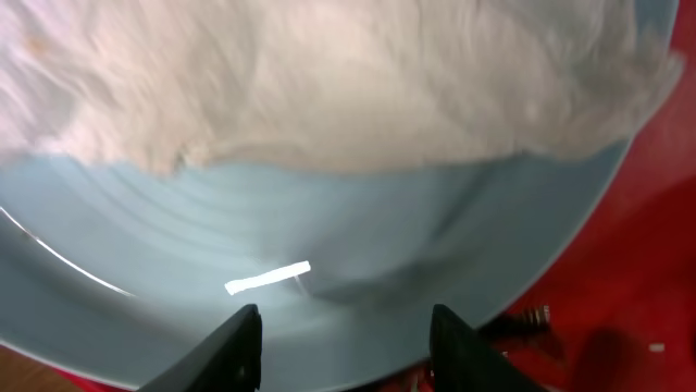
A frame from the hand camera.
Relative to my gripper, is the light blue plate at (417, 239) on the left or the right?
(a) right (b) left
(a)
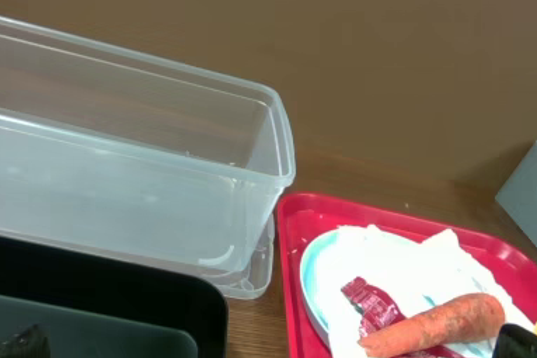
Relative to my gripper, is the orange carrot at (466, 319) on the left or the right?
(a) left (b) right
(b)
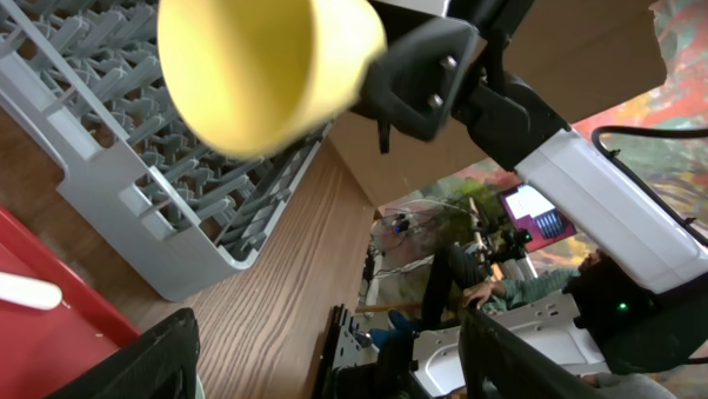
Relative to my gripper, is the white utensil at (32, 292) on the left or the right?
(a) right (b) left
(b)
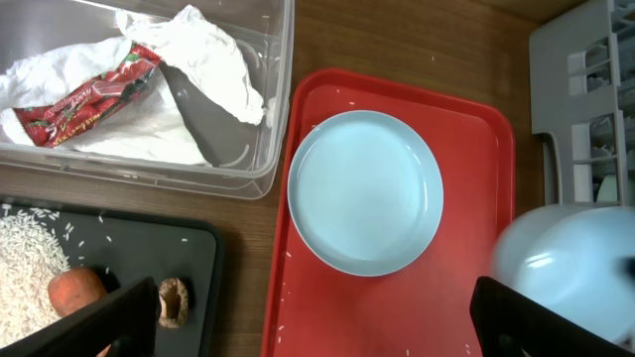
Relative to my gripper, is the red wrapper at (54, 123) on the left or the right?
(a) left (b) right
(a)
